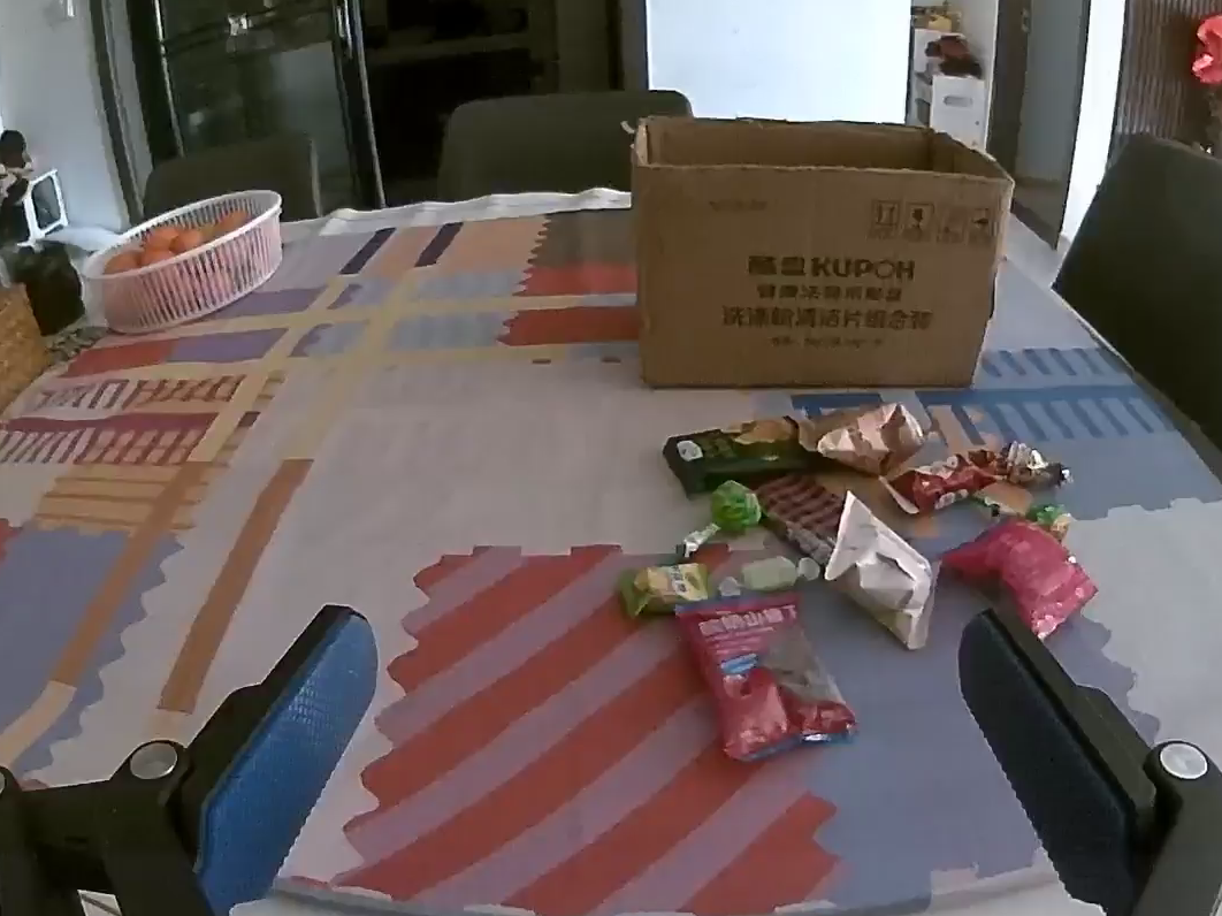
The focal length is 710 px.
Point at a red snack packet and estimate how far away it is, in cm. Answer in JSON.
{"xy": [1023, 555], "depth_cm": 29.3}
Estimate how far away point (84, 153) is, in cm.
148.4
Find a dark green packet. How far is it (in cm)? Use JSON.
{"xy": [755, 451], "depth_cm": 39.1}
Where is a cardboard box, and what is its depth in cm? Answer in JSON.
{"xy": [800, 253], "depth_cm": 41.2}
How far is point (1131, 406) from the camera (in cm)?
44.1
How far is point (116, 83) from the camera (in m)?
1.402
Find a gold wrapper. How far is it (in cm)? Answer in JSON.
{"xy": [870, 441], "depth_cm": 37.1}
